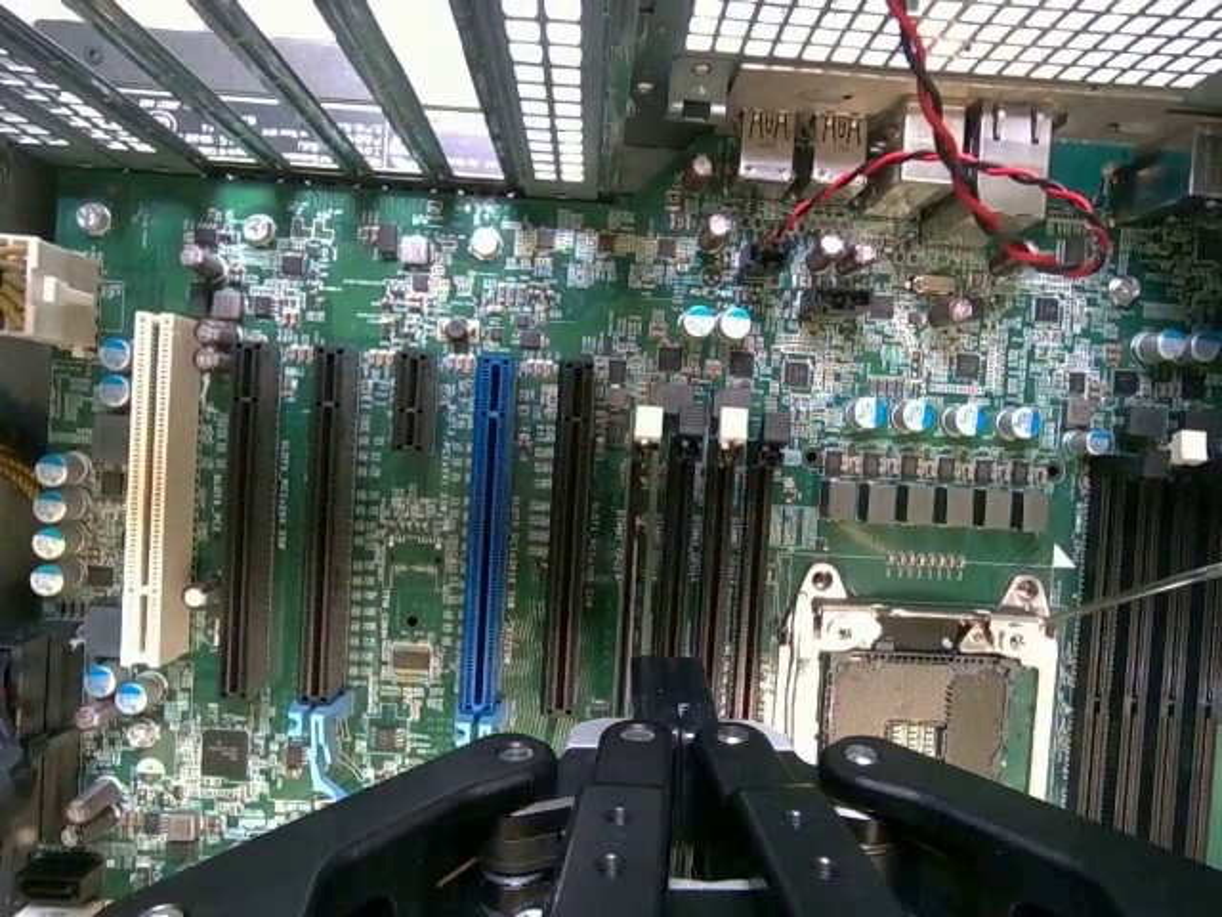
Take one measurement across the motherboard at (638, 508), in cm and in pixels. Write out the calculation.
Real span ≈ 26.3 cm
Endpoints: (90, 534), (1088, 488)
Span in pixels = sqrt((1088 - 90)^2 + (534 - 488)^2) = 999 px
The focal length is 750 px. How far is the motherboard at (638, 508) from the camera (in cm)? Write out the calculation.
Depth = focal length * real span / span in pixels = 750 * 26.3 / 999 = 19.7 cm
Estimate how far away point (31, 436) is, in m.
0.188
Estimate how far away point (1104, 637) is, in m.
0.200
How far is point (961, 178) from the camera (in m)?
0.096
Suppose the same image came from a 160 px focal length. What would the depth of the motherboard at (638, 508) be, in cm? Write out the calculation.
Depth = focal length * real span / span in pixels = 160 * 26.3 / 999 = 4.2 cm
